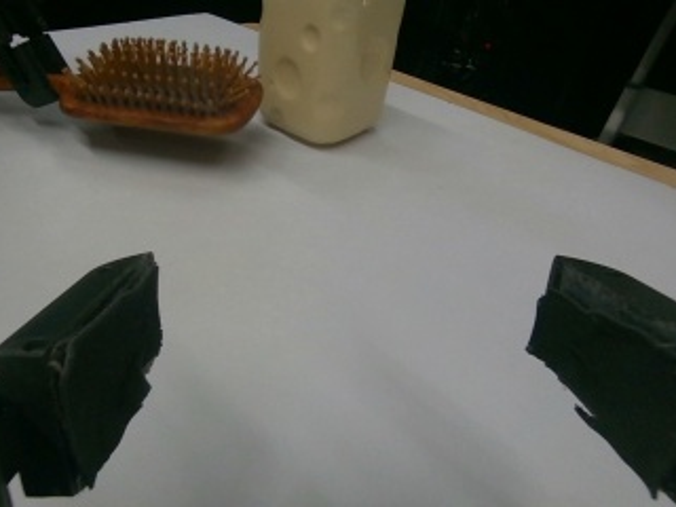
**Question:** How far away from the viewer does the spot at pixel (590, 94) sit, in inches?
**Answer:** Roughly 61.7 in.

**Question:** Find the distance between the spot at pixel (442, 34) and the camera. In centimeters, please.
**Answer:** Close to 166.1 cm.

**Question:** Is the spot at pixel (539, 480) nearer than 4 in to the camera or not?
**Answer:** No

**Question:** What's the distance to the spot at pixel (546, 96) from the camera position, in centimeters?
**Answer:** Its depth is about 168.0 cm.

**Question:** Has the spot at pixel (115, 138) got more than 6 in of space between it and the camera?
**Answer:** Yes

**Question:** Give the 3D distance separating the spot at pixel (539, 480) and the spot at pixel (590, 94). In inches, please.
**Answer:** 66.9 in

